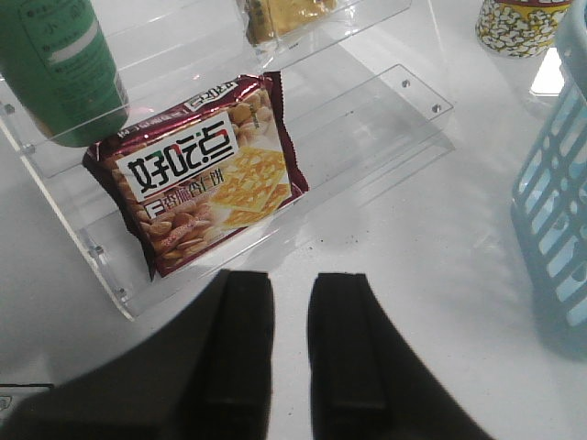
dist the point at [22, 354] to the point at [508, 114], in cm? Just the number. 49.5
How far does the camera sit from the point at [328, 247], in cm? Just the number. 38.9
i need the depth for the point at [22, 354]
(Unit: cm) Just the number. 33.9
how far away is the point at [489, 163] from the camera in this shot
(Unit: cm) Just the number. 44.1
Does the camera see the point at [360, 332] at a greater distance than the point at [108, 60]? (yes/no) no
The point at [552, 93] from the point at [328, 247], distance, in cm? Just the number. 31.3
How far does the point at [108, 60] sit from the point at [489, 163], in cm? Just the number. 34.8
